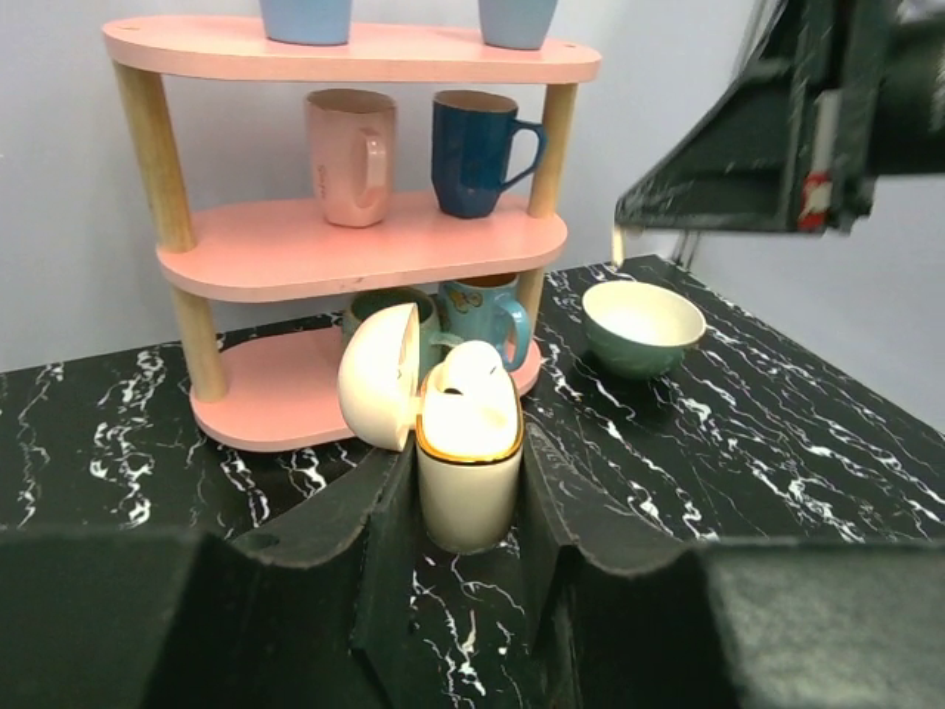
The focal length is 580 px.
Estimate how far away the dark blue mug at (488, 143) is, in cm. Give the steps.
Physical span ≈ 11.5 cm
Endpoints: (486, 214), (490, 94)
Span in the image = √((490 − 486)² + (214 − 94)²) = 120 px
Distance from the camera = focal length × physical span ÷ span in the image = 580 × 11.5 ÷ 120 = 55.6 cm
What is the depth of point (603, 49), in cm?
75.9
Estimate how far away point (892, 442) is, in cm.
68.0
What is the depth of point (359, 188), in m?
0.512
